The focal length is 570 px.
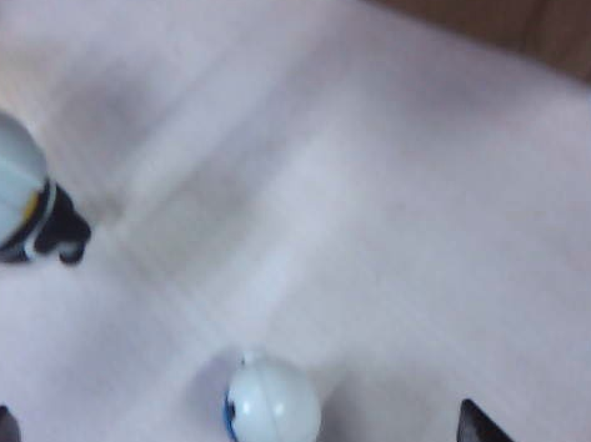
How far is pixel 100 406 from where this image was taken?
156 millimetres

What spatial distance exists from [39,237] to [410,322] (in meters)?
0.099

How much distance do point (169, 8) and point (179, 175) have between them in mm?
71

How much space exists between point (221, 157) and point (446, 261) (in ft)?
0.248

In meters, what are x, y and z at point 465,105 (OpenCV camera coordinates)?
(0.052, -0.036, 0.174)

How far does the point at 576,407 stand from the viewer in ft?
0.456

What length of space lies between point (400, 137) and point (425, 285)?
0.153 ft

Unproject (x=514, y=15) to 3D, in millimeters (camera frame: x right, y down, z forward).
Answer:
(64, -60, 165)

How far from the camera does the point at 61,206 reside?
151 mm

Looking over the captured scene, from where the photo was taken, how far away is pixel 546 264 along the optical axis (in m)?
0.153

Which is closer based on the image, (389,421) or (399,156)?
(389,421)

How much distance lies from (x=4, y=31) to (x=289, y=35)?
0.368 ft

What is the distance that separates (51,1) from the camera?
0.714 feet

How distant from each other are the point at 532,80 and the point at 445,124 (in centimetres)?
3.0

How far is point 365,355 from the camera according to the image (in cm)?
15.1

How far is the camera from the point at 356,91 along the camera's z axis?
0.596ft

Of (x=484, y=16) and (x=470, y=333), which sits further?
(x=484, y=16)

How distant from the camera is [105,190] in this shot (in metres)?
0.182

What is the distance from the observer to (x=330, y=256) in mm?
162

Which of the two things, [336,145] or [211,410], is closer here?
[211,410]

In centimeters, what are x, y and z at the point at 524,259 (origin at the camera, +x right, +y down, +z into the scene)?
(6.1, 1.0, 15.4)
